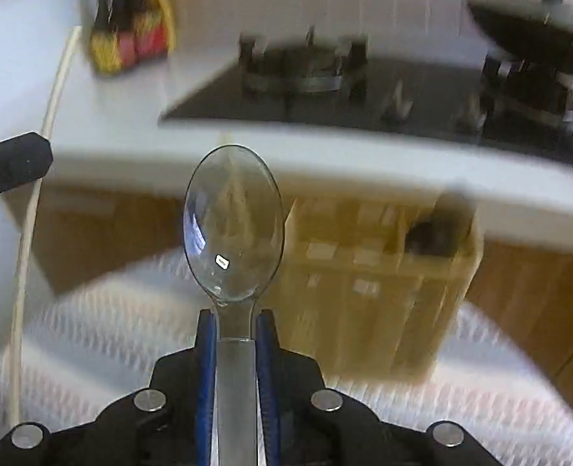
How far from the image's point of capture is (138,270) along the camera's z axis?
0.441 m

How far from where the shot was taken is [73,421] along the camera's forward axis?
0.952 feet

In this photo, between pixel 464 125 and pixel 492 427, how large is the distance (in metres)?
0.344

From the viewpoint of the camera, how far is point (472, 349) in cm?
32.7

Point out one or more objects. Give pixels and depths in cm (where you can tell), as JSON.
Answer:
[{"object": "pale wooden utensil holder", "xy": [374, 281], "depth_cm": 23.7}, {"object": "chopsticks", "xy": [33, 210]}, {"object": "patterned tablecloth", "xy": [123, 326], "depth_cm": 37.7}, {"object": "clear plastic spoon", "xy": [234, 223]}]

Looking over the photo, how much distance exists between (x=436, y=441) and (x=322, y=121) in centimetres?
44.0

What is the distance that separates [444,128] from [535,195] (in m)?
0.151

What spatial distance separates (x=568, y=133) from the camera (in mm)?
454

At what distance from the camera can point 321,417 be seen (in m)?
0.076

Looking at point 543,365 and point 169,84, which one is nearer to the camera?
point 543,365

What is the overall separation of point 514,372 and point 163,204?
446 mm

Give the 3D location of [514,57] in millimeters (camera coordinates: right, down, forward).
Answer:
(369, -270, 505)

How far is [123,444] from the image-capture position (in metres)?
0.061

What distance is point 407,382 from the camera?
30.5cm

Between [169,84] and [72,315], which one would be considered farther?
[169,84]

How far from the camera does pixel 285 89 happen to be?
0.569m

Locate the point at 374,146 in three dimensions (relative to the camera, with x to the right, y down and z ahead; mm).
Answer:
(97, -93, 417)

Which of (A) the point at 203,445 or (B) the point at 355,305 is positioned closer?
(A) the point at 203,445
